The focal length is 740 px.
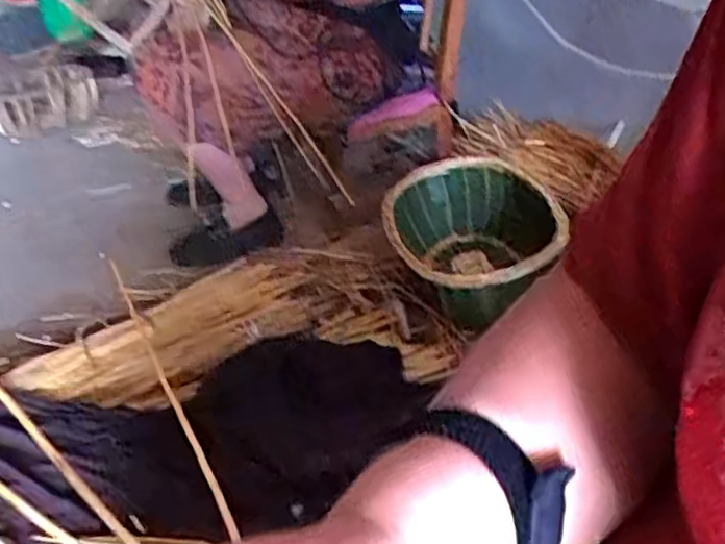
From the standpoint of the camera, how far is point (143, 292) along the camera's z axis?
163.4 centimetres

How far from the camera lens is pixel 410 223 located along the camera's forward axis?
1662 millimetres

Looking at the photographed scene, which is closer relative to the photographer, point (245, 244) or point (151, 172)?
point (245, 244)

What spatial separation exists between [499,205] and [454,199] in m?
0.144

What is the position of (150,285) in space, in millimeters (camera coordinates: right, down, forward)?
(-497, 31, 1736)

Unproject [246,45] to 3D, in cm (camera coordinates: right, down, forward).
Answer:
(-22.0, -43.0, 140.3)

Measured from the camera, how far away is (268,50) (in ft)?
4.951

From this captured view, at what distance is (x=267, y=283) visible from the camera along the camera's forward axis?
59.87 inches

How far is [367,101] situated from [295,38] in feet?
0.718

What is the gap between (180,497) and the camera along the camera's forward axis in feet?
3.647

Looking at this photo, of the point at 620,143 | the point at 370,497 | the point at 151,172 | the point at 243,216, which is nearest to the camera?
the point at 370,497

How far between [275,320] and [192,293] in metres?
0.178

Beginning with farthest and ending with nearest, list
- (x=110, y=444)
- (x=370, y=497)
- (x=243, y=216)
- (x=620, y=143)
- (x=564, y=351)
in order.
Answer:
(x=243, y=216) > (x=620, y=143) > (x=110, y=444) > (x=564, y=351) > (x=370, y=497)

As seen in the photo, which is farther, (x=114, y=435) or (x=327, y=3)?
(x=327, y=3)

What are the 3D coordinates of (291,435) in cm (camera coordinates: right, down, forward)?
(-11.0, 25.2, 114.2)

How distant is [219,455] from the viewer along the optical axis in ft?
3.578

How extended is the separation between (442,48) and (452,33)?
0.044m

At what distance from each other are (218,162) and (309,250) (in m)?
0.289

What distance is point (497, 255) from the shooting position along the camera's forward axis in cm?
160.5

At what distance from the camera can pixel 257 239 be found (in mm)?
1706

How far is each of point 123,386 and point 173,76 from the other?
59.0 cm

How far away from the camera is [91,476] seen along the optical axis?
1.093 m

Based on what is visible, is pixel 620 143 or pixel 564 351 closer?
pixel 564 351
